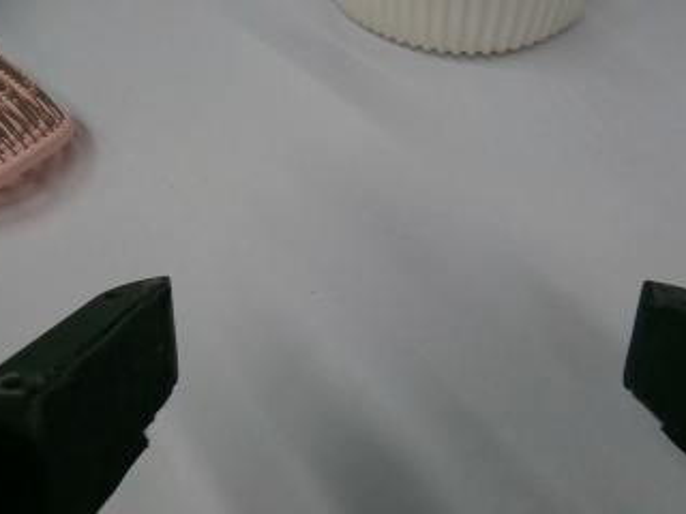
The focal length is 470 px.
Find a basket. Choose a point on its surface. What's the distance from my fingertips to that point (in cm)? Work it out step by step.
Where the fingertips would meet: at (389, 283), depth ≈ 11.2 cm
Basket: at (457, 22), depth ≈ 20.8 cm
Forward = object depth − fingertip depth = 20.8 − 11.2 = 9.6 cm
Right of the fingertips ≈ 3.8 cm
Down from the fingertips ≈ -11.2 cm
Straight-line distance = √(forward² + right² + down²) = √(9.6² + 3.8² + (-11.2)²) = 15.2 cm
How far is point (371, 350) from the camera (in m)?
0.148
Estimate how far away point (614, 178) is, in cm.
17.9
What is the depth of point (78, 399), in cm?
5.8
